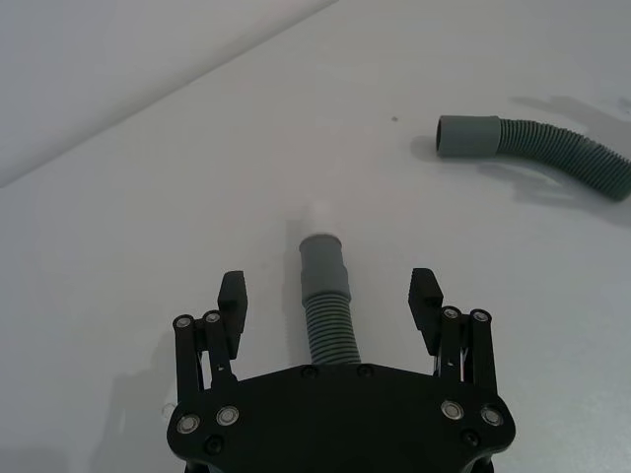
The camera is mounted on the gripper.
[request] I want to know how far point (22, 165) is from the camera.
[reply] approximately 29.9 cm
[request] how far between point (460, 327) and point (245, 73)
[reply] approximately 29.6 cm
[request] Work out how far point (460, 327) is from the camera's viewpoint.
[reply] approximately 14.0 cm
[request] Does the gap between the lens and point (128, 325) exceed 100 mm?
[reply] yes
